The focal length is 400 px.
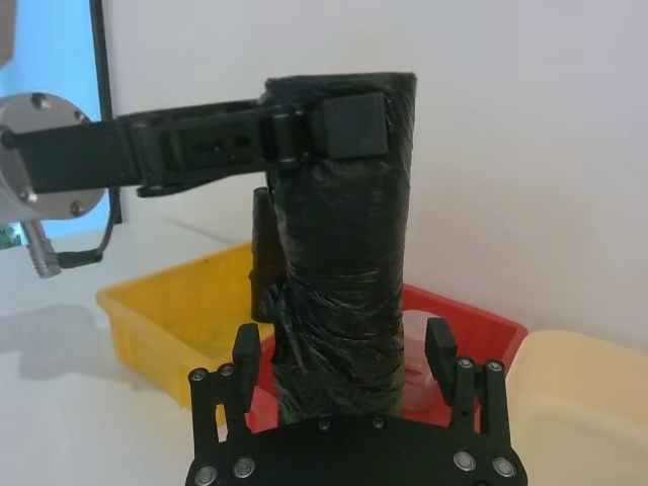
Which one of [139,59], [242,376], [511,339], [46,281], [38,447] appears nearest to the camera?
[242,376]

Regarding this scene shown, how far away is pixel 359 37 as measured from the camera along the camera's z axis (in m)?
0.490

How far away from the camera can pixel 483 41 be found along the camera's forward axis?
40.9 cm

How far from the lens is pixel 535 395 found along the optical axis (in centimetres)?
38.9

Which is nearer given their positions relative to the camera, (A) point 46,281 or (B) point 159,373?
(B) point 159,373

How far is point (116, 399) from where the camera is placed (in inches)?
13.98

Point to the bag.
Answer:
[339,263]

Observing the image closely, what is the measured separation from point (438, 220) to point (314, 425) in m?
0.409

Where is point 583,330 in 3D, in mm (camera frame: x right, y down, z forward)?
(279, 95, 426)

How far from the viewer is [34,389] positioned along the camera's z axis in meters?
0.363

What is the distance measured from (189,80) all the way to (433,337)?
2.234ft

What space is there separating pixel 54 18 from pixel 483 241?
85.8cm

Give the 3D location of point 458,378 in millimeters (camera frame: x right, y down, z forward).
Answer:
(47, 48, 142)

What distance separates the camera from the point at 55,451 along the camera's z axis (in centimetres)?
31.0

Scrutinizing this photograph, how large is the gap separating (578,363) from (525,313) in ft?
0.287

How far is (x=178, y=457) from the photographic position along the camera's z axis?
1.008 feet

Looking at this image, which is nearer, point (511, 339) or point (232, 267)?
point (511, 339)

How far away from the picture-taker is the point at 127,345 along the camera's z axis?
38.2 centimetres
